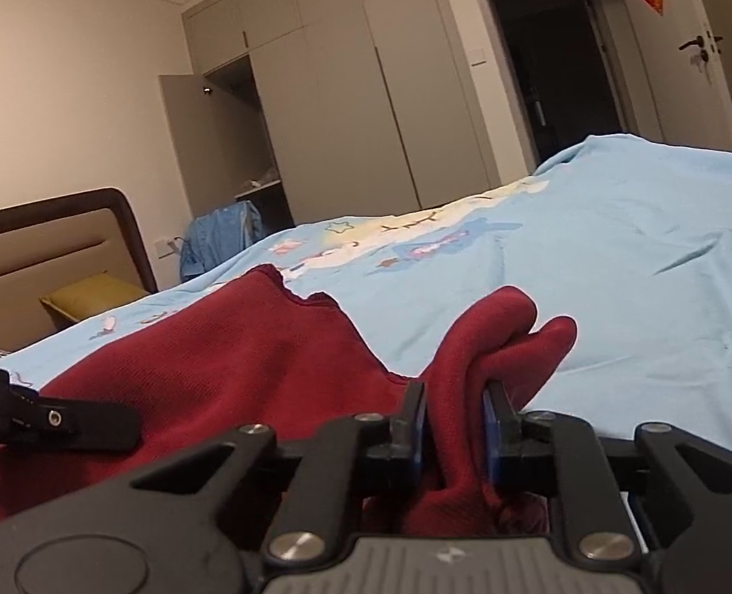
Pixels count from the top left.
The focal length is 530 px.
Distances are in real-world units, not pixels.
The distance from the spot at pixel 704,107 to the spot at pixel 23,329 is 2.97m.
Going straight from the spot at pixel 25,365 to the spot at pixel 226,182 covers 2.77m.
The photo places the spot at pixel 704,107 at a depth of 1.87m.
The spot at pixel 25,365 has a depth from the camera of 0.90m.
Of the spot at pixel 305,68 and the spot at pixel 632,237, the shallower in depth is the spot at pixel 632,237.
In this image, the depth of the spot at pixel 23,329 is roughly 1.69m.
The vector from the spot at pixel 632,237 to the spot at pixel 305,68 has a length of 2.96m.
